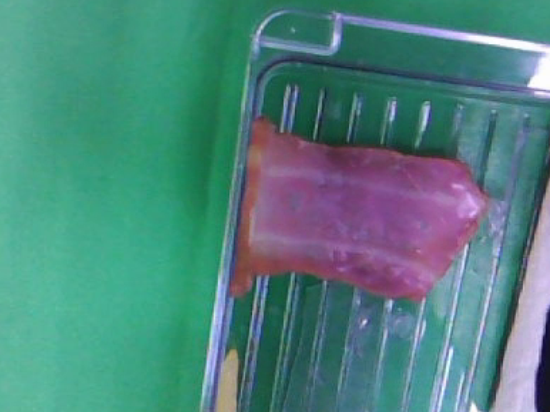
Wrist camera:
Report the depth value at the spot at pixel 154,196.
=> Roughly 8.9 in
Say whether the spot at pixel 270,275 is located less than 20 in from the camera that shot this.
=> Yes
What's the range from the camera to the spot at pixel 299,70?
=> Roughly 8.6 in
In this picture, how far from the camera is the spot at pixel 311,315?
=> Roughly 9.5 in
Quick check: how far is the spot at pixel 154,196 from the spot at pixel 270,275?
=> Roughly 1.8 in
How far back from the lens is the spot at pixel 227,109?
=> Roughly 8.7 in
